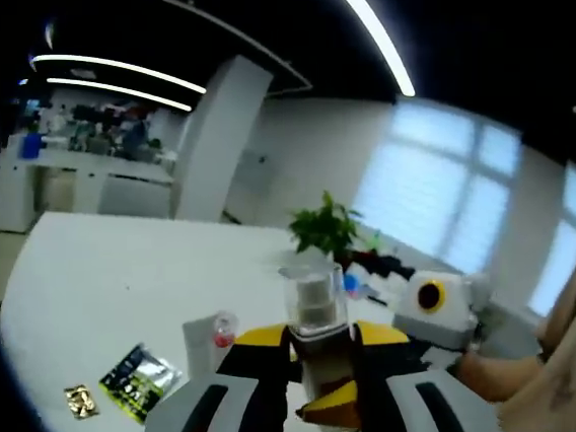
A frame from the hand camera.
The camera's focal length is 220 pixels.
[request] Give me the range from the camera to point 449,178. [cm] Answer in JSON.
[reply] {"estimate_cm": 173.0}
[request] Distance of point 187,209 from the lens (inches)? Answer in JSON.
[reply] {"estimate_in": 105.9}
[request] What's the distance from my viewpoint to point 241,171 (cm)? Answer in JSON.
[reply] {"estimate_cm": 374.1}
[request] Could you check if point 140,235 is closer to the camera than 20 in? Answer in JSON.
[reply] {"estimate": false}
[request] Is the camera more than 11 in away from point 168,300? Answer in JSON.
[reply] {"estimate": true}
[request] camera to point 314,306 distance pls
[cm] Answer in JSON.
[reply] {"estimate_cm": 8.9}
